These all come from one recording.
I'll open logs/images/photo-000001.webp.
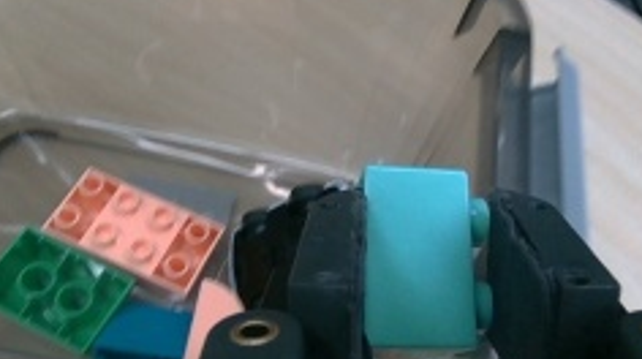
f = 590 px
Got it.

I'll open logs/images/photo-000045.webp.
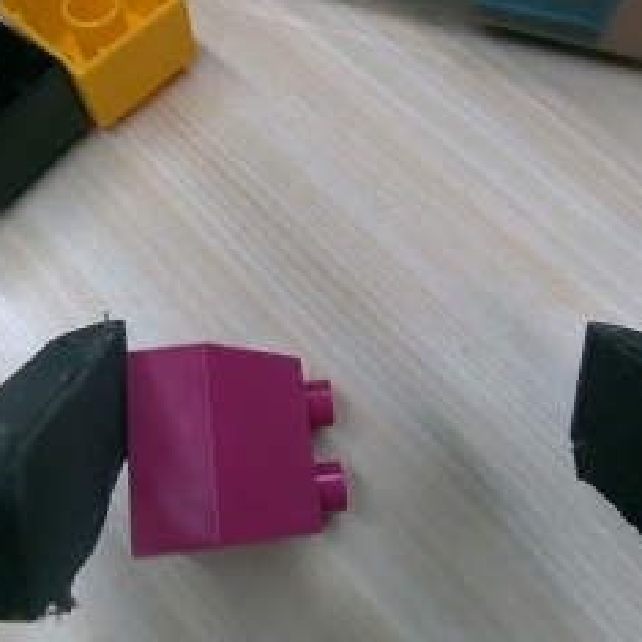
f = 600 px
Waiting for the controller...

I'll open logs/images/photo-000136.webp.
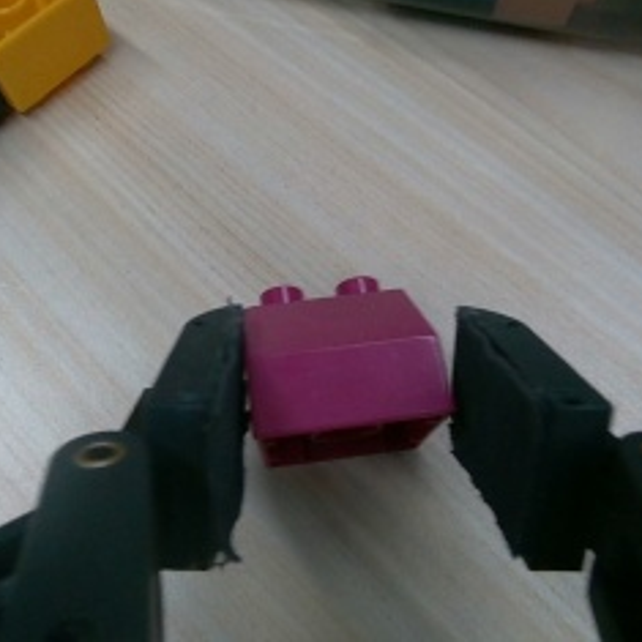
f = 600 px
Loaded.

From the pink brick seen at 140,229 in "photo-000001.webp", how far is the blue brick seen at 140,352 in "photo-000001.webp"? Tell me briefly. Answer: My estimate is 5 centimeters.
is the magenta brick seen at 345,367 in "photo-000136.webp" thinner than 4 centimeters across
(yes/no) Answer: yes
